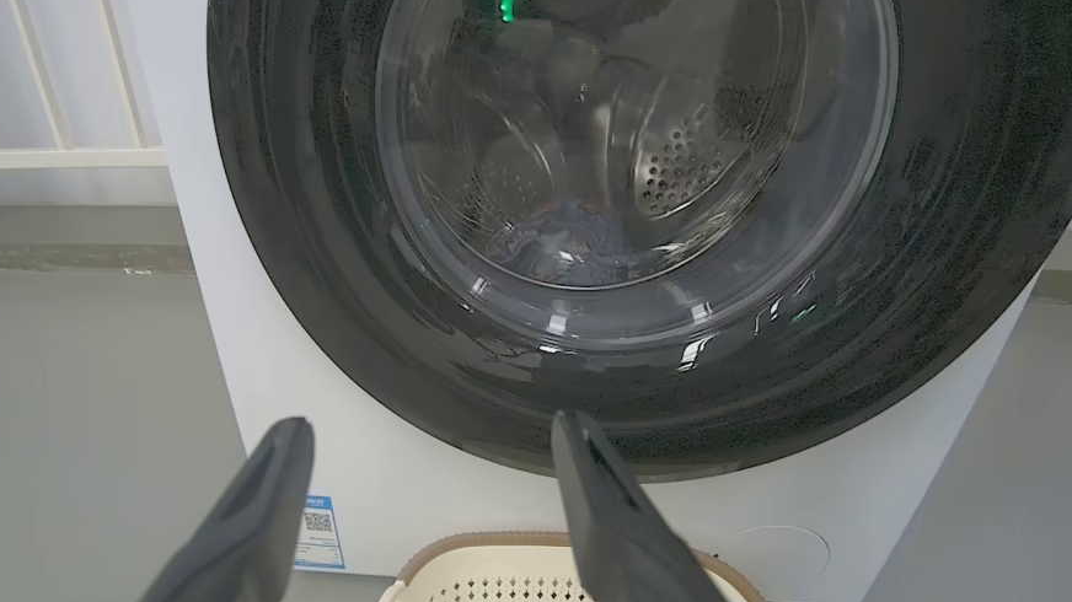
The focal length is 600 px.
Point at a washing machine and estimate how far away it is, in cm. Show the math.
Location: (634, 156)
Edges: (192, 250), (1048, 250)
Apparent size = 1048 - 192 = 856 px
Actual size ≈ 51.0 cm
Depth = focal length * actual size / apparent size = 600 * 51.0 / 856 = 35.7 cm
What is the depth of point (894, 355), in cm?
34.8
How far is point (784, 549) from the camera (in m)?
0.51
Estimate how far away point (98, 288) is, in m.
1.17
